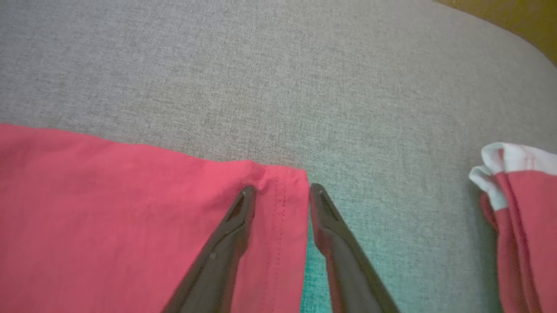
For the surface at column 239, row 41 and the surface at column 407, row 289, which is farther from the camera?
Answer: surface at column 239, row 41
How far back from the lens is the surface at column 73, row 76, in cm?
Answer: 11.2
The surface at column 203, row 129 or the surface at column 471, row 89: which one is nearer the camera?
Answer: surface at column 203, row 129
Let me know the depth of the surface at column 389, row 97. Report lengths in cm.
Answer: 13.8
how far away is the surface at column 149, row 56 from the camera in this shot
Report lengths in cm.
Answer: 12.2
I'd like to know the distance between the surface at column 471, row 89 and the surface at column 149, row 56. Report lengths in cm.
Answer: 22.0
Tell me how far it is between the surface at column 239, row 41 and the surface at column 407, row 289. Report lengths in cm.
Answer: 17.3
